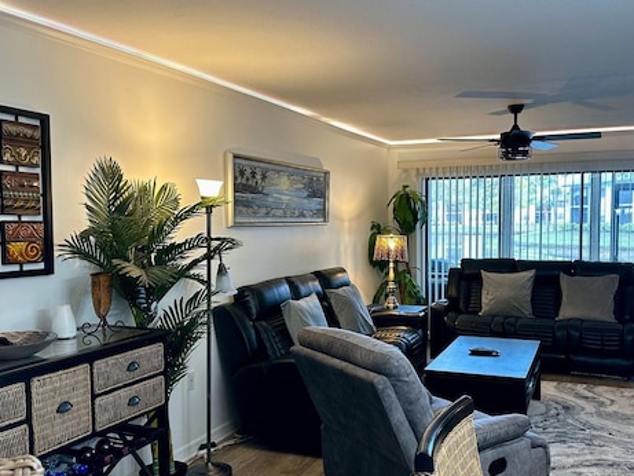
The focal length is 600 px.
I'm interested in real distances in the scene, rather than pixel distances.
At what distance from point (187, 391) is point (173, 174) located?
137cm

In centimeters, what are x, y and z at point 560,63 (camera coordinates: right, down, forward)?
(146, -104, 355)

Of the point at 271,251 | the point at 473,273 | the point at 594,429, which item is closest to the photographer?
the point at 594,429

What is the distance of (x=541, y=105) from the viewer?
4793mm

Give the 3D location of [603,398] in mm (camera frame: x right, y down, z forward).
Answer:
(2412, 1349, 4829)

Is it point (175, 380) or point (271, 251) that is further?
point (271, 251)

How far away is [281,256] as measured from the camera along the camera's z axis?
5003 millimetres

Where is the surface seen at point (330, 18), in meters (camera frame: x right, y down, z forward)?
(0.07, -1.00, 2.82)

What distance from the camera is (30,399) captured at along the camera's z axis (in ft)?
7.31

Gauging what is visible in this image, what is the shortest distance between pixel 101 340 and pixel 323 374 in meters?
0.99

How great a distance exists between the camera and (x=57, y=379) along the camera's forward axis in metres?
2.34

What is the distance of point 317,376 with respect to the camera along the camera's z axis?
267 cm

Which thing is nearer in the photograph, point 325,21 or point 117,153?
point 325,21

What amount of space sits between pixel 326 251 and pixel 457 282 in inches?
63.0

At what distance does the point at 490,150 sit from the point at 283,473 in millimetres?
4641

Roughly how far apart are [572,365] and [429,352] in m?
1.55

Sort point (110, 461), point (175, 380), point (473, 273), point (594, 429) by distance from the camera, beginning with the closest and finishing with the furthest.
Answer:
point (110, 461), point (175, 380), point (594, 429), point (473, 273)

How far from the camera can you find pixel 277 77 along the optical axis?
3994 millimetres

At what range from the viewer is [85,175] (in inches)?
125

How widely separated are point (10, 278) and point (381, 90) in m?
2.70

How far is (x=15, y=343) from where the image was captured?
2402mm

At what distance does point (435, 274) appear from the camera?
740 centimetres

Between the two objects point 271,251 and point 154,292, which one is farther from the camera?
point 271,251
